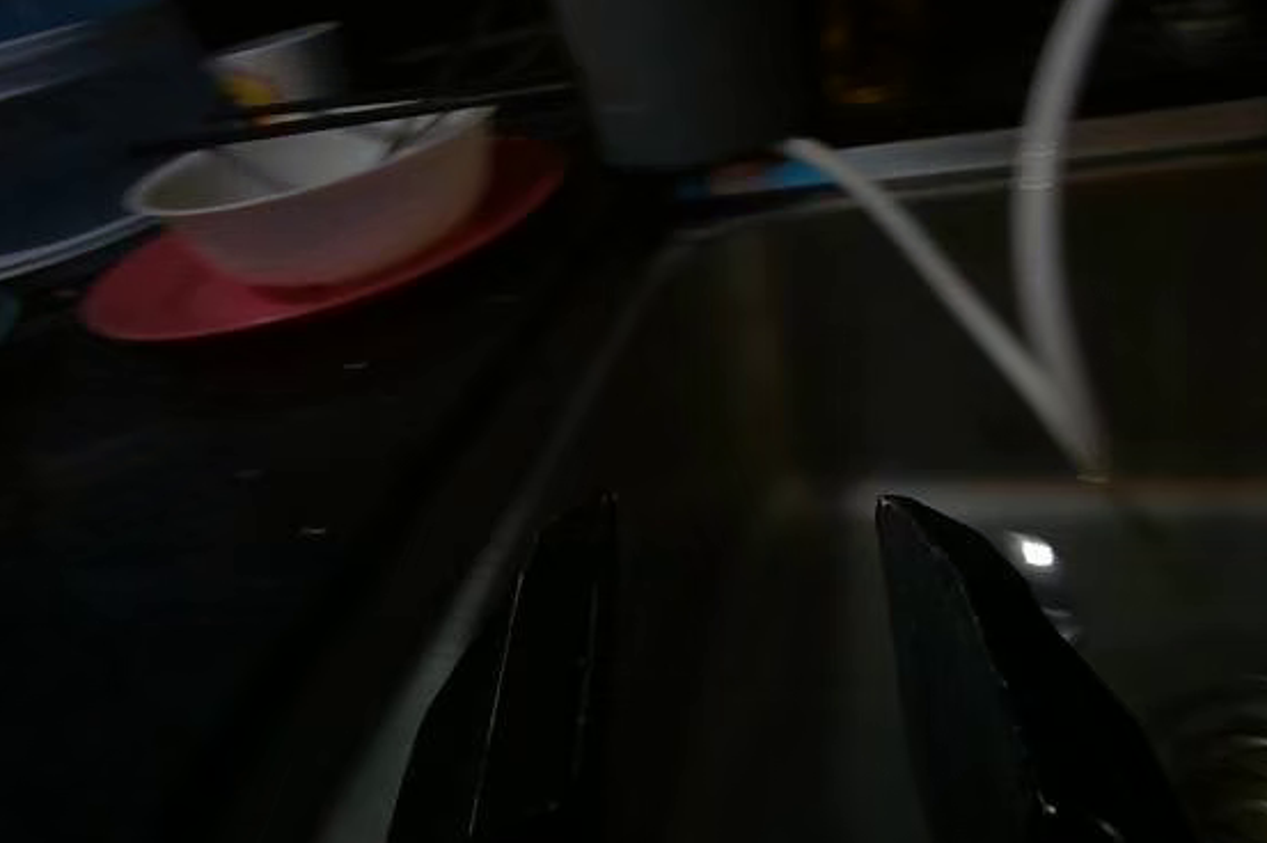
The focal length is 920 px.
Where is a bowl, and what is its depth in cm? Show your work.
Position in the image: (324, 207)
Endpoints: (170, 229), (487, 183)
Size in the image = √((487 - 170)² + (229 - 183)²) = 320 px
Actual size ≈ 12.7 cm
Distance = focal length · actual size / size in the image = 920 · 12.7 / 320 = 36.5 cm
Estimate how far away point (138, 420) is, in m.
0.330
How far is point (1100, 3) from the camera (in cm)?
32.0
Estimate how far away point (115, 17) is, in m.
0.516
